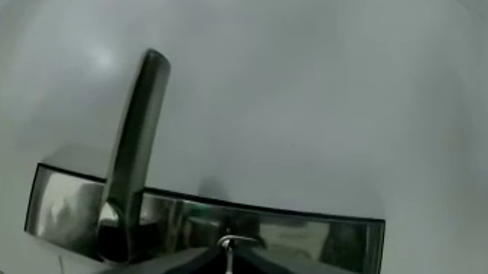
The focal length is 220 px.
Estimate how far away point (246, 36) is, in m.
0.22
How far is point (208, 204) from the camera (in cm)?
16.8
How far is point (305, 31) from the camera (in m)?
0.22
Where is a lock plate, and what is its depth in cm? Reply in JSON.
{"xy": [204, 219], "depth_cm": 16.3}
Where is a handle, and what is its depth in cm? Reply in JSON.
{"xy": [137, 149], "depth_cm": 12.0}
